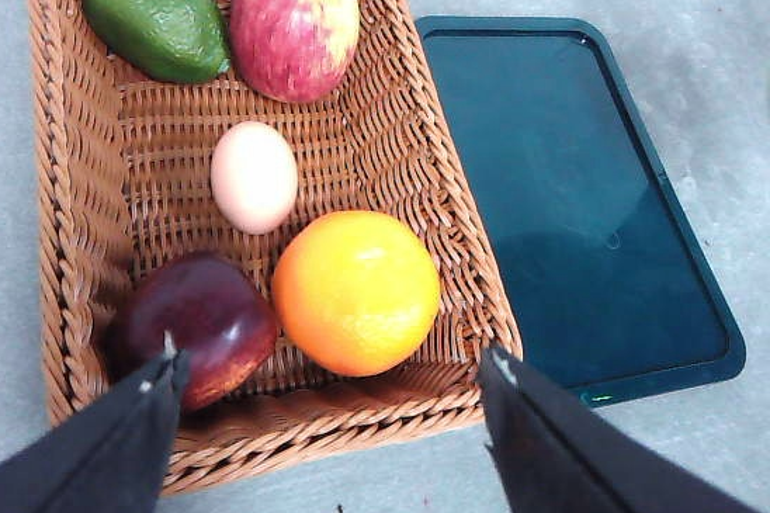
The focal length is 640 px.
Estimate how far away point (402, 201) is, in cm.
34.1
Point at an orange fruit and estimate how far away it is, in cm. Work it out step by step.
Location: (356, 280)
Opposite edges: (300, 233), (415, 348)
Size in pixels = √((415 − 300)² + (348 − 233)²) = 163 px
Actual size ≈ 7.2 cm
Depth = focal length × actual size ÷ size in pixels = 640 × 7.2 ÷ 163 = 28.3 cm
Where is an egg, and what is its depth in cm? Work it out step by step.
Location: (253, 160)
Opposite edges: (254, 121), (254, 234)
Size in pixels = 234 − 121 = 113 px
Actual size ≈ 5.7 cm
Depth = focal length × actual size ÷ size in pixels = 640 × 5.7 ÷ 113 = 32.3 cm
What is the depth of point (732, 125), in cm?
48.8
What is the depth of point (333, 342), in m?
0.272
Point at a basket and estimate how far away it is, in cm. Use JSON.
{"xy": [125, 139], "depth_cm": 34.1}
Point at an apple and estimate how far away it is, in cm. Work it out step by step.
Location: (294, 10)
Opposite edges: (230, 20), (355, 39)
Size in pixels = √((355 − 230)² + (39 − 20)²) = 126 px
Actual size ≈ 6.6 cm
Depth = focal length × actual size ÷ size in pixels = 640 × 6.6 ÷ 126 = 33.5 cm
